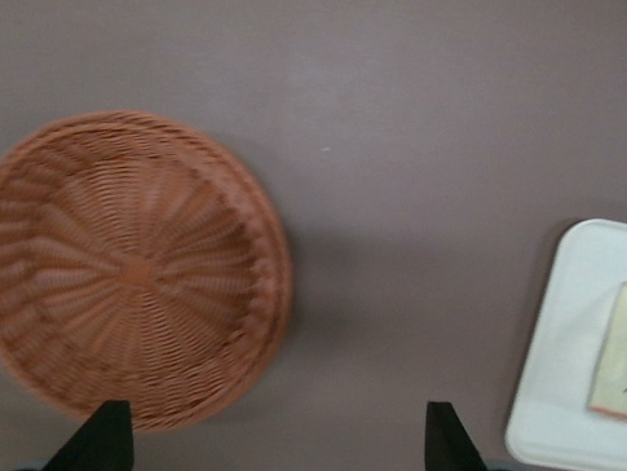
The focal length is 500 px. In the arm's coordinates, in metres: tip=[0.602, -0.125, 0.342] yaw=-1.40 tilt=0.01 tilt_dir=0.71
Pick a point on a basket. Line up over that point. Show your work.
Basket: pixel (128, 260)
Spot straight below the gripper: (308, 249)
Gap right in the image ≈ -0.174 m
Gap up in the image ≈ -0.007 m
Image right, in the arm's axes = (cos(yaw), sin(yaw)) = (cos(-1.40), sin(-1.40)) = (0.170, -0.985)
Image up, in the arm's axes = (-sin(yaw), cos(yaw)) = (0.985, 0.170)
Move = gap right * image right + gap up * image up = -0.174 * (0.170, -0.985) + (-0.007) * (0.985, 0.170) = (-0.036, 0.170) m
Goal = tip + move = (0.602, -0.125) + (-0.036, 0.170) = (0.566, 0.045) m
Length of the move = sqrt((-0.036)^2 + 0.170^2) = 0.174 m
Already lined up (within 0.02 m)? 0.174 >= 0.02, so no
